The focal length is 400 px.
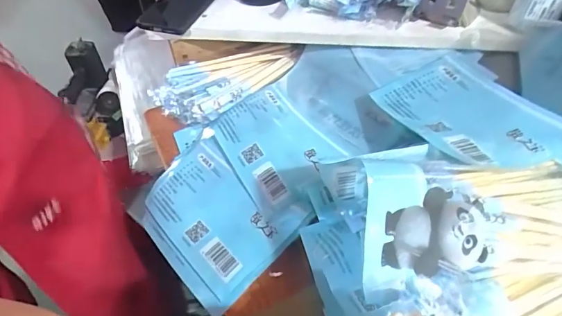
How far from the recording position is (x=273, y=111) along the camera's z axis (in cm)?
55.7

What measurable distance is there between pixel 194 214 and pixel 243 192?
6.7 centimetres

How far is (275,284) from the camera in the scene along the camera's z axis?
0.442m

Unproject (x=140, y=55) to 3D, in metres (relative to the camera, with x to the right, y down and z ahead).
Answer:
(-0.349, -0.256, 1.000)

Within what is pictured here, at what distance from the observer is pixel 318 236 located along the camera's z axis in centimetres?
41.2

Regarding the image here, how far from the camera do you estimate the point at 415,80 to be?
0.504 meters

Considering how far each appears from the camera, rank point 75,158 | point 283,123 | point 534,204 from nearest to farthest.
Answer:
point 534,204
point 283,123
point 75,158

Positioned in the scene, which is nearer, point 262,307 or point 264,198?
point 262,307

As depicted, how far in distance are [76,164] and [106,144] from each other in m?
0.564

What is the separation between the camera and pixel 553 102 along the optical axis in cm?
46.2

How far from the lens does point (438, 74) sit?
502 millimetres

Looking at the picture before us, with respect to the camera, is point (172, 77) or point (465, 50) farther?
point (172, 77)

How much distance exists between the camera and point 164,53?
3.129ft

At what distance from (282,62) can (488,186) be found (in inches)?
13.91

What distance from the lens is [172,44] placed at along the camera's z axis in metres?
0.593

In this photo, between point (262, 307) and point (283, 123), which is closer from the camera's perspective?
point (262, 307)

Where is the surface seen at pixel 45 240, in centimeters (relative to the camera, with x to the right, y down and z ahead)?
(-36.9, 12.9, 63.1)

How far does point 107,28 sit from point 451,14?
1647mm

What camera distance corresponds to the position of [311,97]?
574 millimetres

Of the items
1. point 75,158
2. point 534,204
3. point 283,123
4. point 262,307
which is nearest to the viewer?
point 534,204

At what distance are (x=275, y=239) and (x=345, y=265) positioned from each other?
0.105 metres

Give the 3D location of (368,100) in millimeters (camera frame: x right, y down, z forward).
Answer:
(113, -74, 523)

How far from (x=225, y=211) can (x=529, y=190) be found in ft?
1.053
